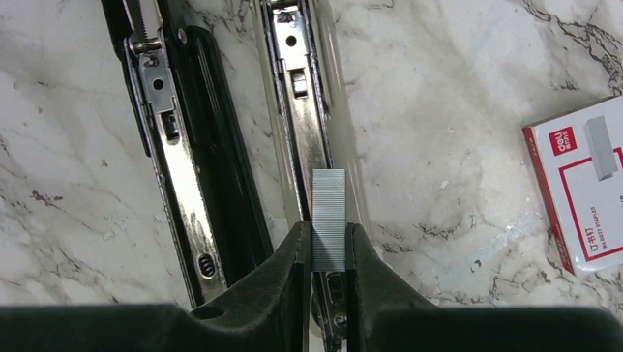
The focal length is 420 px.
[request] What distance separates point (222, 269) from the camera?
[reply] Close to 16.7 cm.
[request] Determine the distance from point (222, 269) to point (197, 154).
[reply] That's roughly 4.6 cm.
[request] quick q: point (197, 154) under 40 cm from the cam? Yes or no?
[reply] yes
